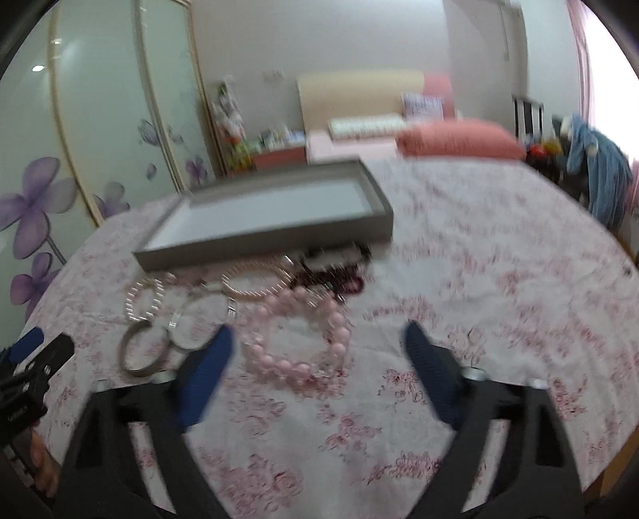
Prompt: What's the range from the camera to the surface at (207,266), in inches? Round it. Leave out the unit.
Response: 11

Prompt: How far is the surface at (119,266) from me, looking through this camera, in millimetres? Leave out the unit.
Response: 306

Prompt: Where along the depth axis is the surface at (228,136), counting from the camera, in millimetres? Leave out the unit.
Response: 1915

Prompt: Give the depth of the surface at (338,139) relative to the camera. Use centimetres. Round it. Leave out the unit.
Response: 173

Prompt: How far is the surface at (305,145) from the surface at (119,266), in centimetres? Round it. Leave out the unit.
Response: 183

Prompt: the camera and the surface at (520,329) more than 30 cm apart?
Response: No.

